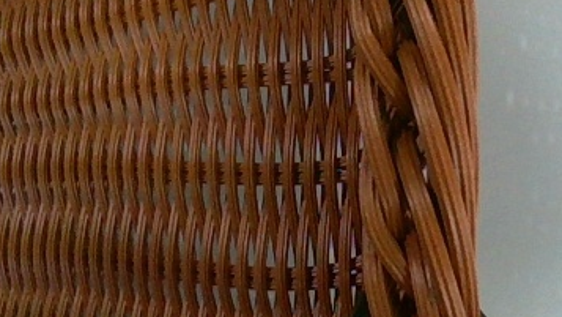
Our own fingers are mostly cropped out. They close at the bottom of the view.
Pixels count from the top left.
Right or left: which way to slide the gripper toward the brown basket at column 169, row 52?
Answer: Left.
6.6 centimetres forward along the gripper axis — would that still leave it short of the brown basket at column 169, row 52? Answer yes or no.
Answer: Yes.
